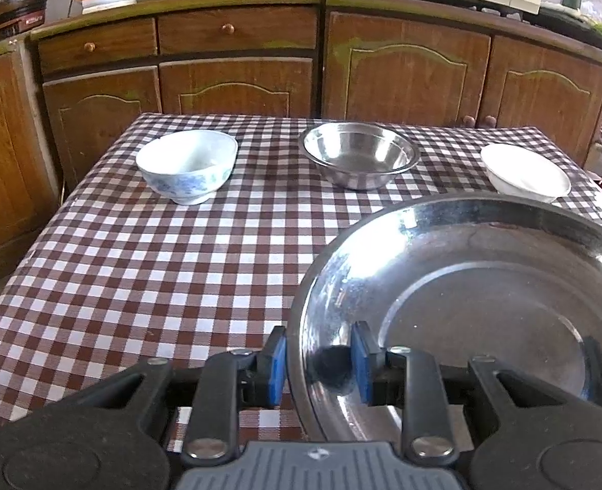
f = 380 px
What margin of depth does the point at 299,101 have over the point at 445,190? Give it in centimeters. 31.6
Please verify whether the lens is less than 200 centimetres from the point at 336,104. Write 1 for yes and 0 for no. 1
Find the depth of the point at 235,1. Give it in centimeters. 69.4
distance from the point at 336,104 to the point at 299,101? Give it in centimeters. 8.6
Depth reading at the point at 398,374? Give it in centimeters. 10.0
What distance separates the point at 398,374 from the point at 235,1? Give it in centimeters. 83.6
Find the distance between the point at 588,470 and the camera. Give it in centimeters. 4.1
